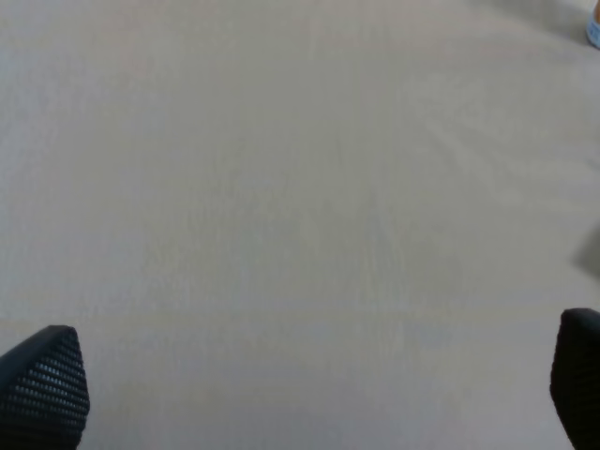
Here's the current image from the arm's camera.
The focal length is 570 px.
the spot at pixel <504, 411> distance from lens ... 35.2 centimeters
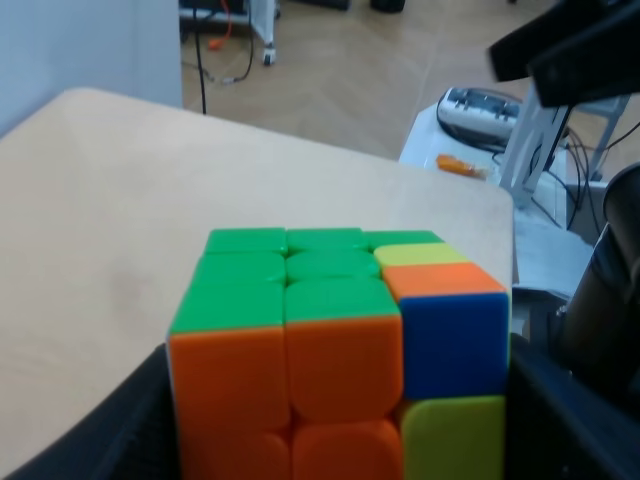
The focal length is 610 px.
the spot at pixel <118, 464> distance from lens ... 7.8 centimeters
